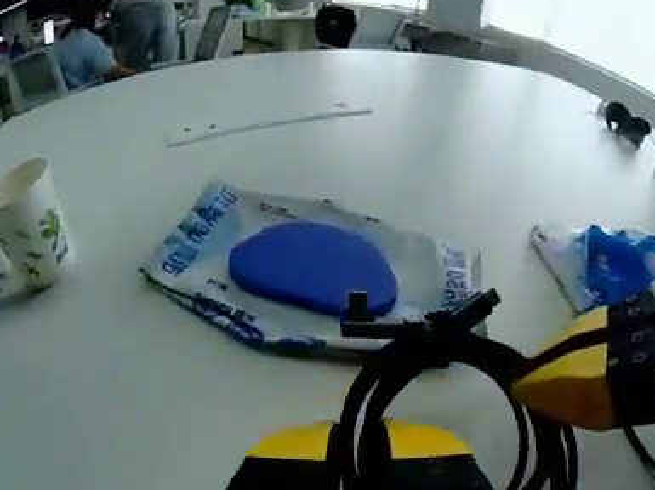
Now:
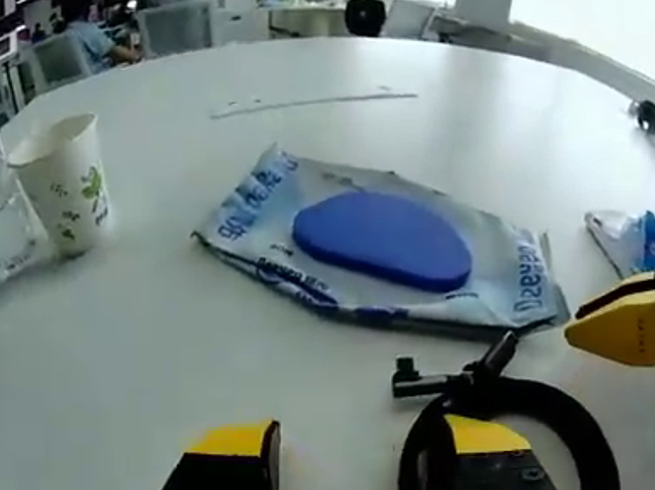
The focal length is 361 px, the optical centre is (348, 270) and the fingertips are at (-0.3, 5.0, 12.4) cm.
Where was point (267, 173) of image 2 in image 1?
[207, 208]
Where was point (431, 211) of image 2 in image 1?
[361, 239]
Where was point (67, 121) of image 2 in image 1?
[25, 167]
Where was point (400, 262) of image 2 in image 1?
[325, 293]
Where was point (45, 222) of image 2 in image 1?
[12, 260]
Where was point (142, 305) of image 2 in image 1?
[97, 337]
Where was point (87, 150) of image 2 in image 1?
[43, 195]
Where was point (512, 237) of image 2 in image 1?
[444, 261]
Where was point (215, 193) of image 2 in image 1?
[161, 228]
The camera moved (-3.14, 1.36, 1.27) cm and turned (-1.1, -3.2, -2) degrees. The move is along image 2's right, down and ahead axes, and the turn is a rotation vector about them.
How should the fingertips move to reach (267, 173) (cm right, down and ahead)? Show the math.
Match in image 1: (207, 208)
Lens distortion: too large to triangulate
Estimated depth ≈ 24.4 cm
Right of the camera ≈ -5.7 cm
Down from the camera ≈ -6.9 cm
From the fingertips = (right, down, depth) − fingertips = (-5.7, -6.9, 24.4) − (-0.3, 5.0, 12.4) = (-5.4, -11.9, 12.0) cm
Would the fingertips close on that exact spot? no
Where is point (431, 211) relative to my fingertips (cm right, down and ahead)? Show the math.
Match in image 1: (361, 239)
Lens distortion: small
Without the rotation = (361, 239) rotated by (1.1, 3.2, 2) degrees = (382, 233)
Shift in x = 382 − 431 = -49 px
Pixels from centre = 382 − 348 = 34 px
Depth = (focal length × move right − pixels from centre × move ahead) ÷ shift = (361 × (-3.14) − 34 × 1.27) ÷ (-49) = (-1133.54 − 43.18) ÷ (-49) = -1176.72 ÷ (-49) = 24.0 cm
Right of the camera = (x − centre x) × depth ÷ focal length = (431 − 348) × 24.0 ÷ 361 = 5.5 cm
Down from the camera = (y − centre y) × depth ÷ focal length = (211 − 270) × 24.0 ÷ 361 = -3.9 cm
From the fingertips = (right, down, depth) − fingertips = (5.5, -3.9, 24.0) − (-0.3, 5.0, 12.4) = (5.8, -8.9, 11.6) cm
Would the fingertips close on that exact spot? no
